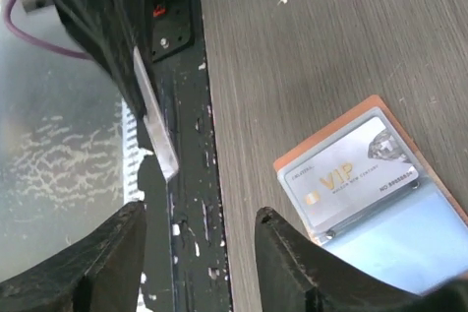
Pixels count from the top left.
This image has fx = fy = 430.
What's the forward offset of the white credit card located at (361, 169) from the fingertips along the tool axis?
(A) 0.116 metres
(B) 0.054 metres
(A) 0.116 metres
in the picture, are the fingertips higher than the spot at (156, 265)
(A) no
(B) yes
(B) yes
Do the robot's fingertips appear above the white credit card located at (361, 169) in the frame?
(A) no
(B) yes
(A) no
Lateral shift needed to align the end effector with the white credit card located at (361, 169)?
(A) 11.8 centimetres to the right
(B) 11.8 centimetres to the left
(A) 11.8 centimetres to the right
